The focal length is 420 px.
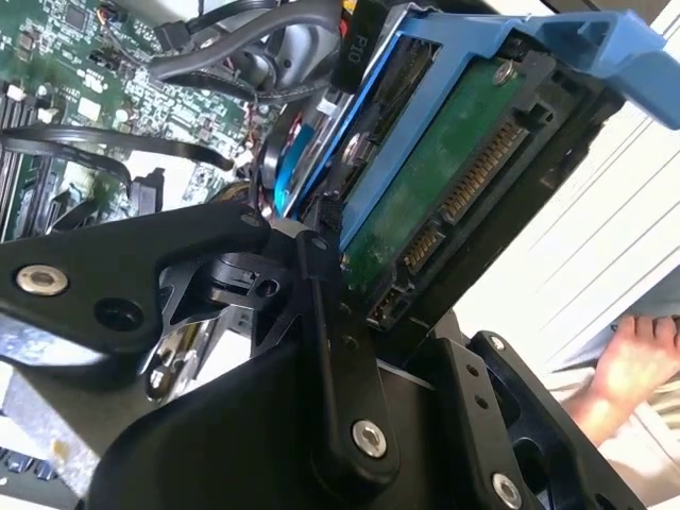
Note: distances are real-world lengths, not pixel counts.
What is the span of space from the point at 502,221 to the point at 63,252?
0.09m

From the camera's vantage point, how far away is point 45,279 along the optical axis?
0.06 metres

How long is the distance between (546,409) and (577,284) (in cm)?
35.3

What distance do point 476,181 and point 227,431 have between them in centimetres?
7.1

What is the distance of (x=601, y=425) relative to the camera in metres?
0.58

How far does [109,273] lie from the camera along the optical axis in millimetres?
71

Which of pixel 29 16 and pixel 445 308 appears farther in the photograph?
pixel 29 16

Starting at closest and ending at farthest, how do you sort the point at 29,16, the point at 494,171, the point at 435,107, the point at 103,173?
the point at 494,171
the point at 435,107
the point at 29,16
the point at 103,173

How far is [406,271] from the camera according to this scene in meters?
0.11

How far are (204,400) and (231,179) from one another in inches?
7.72

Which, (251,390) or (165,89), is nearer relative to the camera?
(251,390)

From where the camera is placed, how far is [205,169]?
325mm

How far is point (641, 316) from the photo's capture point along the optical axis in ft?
1.95

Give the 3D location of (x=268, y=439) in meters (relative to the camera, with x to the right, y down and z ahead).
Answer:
(-0.011, 0.028, 0.064)

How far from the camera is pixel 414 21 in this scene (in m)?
0.15

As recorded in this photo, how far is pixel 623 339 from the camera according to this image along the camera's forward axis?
0.58 metres

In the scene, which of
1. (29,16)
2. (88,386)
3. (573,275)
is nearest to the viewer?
(88,386)

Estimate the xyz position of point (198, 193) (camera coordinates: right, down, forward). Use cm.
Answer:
(-11.2, -4.8, 33.4)

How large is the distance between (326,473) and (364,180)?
9.8 cm

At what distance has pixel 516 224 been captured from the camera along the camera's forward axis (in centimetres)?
9.3

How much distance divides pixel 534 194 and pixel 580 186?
31.1 cm

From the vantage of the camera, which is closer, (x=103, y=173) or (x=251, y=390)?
(x=251, y=390)

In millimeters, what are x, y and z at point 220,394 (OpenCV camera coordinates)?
(-19, 22, 67)
